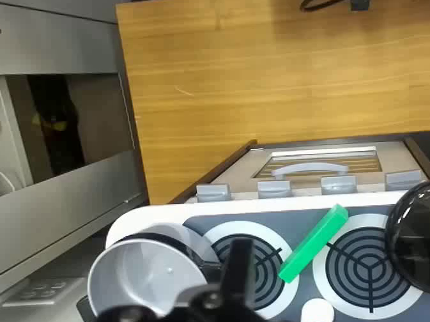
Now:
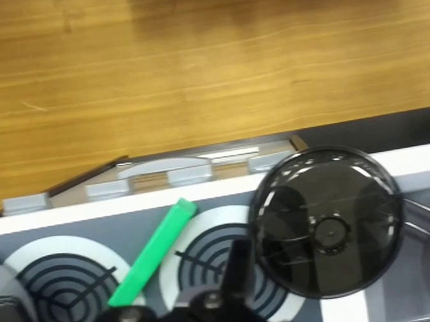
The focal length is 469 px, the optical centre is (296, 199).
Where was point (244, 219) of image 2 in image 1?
[383, 225]
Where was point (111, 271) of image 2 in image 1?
[278, 251]
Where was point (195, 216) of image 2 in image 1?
[346, 219]
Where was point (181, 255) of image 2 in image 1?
[331, 246]
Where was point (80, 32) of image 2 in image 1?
[228, 30]
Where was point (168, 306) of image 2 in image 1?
[315, 282]
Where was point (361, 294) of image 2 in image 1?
out of view
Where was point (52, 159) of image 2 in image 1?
[194, 137]
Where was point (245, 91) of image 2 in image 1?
[365, 92]
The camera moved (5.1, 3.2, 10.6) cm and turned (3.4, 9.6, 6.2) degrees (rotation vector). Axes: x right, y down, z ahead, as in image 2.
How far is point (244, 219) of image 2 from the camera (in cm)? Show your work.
Same point in image 1: (383, 225)
Lens distortion: small
With the camera's turn undone = (383, 225) rotated by (-3.4, -9.6, -6.2) degrees = (308, 247)
Shift in x = 308 − 244 = 64 px
Pixels from centre = 308 − 296 = 12 px
Depth = (focal length × move right − pixels from centre × move ahead) ÷ shift = (469 × 5.1 − 12 × 10.6) ÷ 64 = (2391.9 − 127.2) ÷ 64 = 2264.7 ÷ 64 = 35.4 cm
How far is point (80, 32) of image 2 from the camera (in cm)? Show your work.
Same point in image 1: (228, 30)
Lens distortion: small
With the camera's turn undone = (228, 30) rotated by (-3.4, -9.6, -6.2) degrees = (130, 67)
Shift in x = 130 − 80 = 50 px
Pixels from centre = 130 − 296 = -166 px
Depth = (focal length × move right − pixels from centre × move ahead) ÷ shift = (469 × 5.1 − (-166) × 10.6) ÷ 50 = (2391.9 − (-1759.6)) ÷ 50 = 4151.5 ÷ 50 = 83.0 cm
